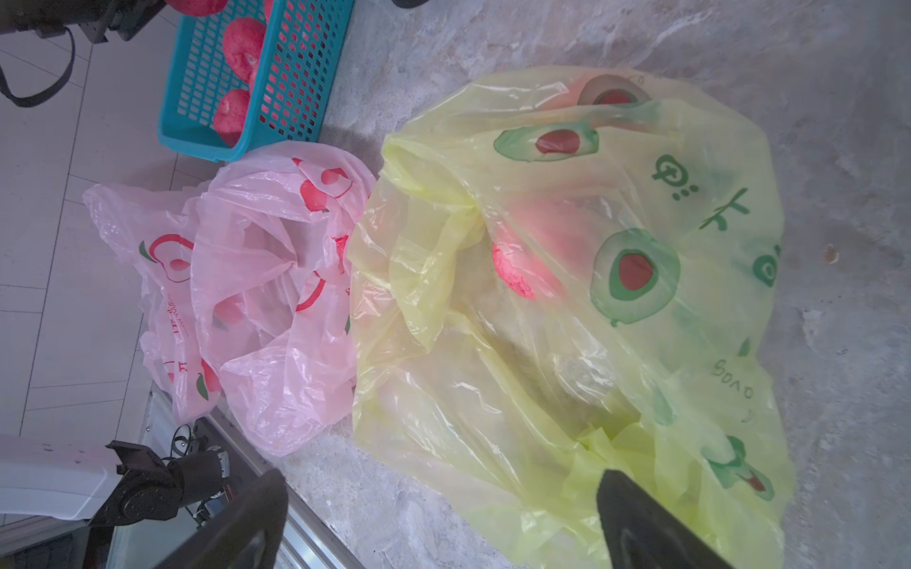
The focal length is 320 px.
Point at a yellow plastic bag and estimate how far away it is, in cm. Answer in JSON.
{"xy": [616, 305], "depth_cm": 14.8}
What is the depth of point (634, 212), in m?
0.15
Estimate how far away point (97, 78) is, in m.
0.51
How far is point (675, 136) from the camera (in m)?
0.17
